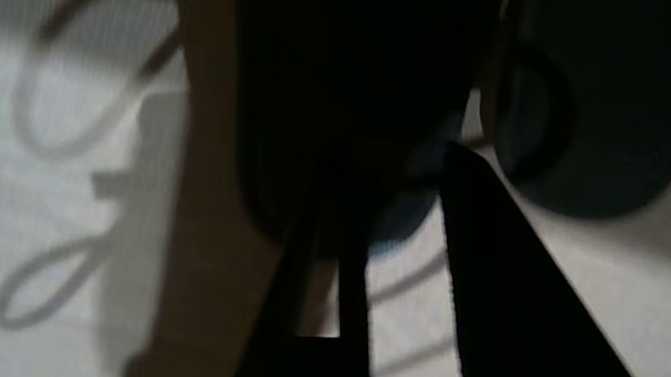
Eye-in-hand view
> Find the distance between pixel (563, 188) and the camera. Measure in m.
0.235 m.
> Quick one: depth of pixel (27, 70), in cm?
21.3 cm.
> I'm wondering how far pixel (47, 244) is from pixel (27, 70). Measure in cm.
7.4 cm.
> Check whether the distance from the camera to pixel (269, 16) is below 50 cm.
Yes.
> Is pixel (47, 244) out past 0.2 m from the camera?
Yes.
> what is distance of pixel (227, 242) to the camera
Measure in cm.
25.4 cm.
